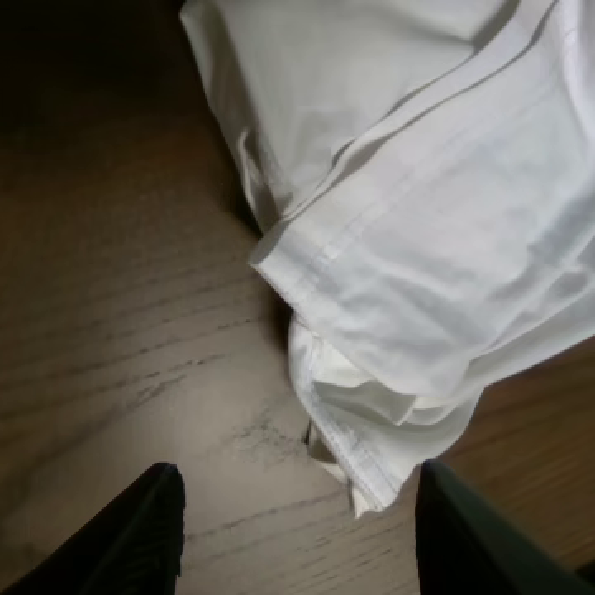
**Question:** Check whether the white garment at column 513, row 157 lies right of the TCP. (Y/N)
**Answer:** Y.

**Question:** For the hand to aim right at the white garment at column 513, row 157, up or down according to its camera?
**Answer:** up

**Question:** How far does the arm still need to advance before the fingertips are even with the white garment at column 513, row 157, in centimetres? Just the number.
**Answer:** 12.4

